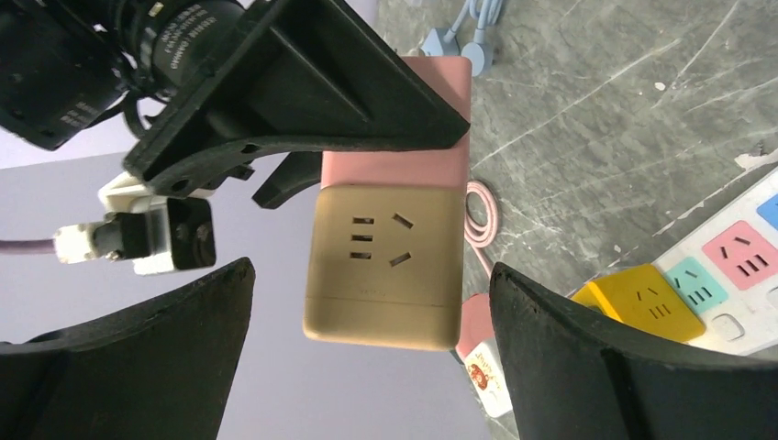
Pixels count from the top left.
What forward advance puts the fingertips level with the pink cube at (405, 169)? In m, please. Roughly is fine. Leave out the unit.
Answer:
0.03
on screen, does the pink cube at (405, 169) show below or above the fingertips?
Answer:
Above
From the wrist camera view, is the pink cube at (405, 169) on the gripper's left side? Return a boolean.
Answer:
False
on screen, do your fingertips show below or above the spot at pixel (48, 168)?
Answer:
Below
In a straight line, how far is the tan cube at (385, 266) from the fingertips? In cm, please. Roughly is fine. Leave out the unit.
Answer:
1
